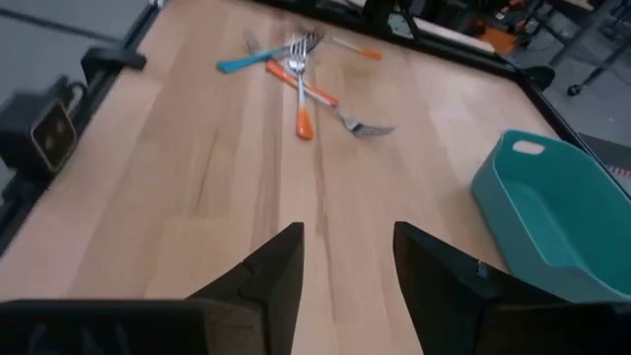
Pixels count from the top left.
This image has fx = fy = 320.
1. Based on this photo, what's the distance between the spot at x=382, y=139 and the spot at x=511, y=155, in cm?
Around 16.5 centimetres, point to point.
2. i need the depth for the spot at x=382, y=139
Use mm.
I'd say 422 millimetres.
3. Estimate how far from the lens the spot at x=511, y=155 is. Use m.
Somewhere near 0.405 metres.
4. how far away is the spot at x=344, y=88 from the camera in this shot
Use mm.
The camera is 475 millimetres from the spot at x=344, y=88.
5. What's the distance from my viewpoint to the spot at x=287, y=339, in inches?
Somewhere near 3.1 inches.
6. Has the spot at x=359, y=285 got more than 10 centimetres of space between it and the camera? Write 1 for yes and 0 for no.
1
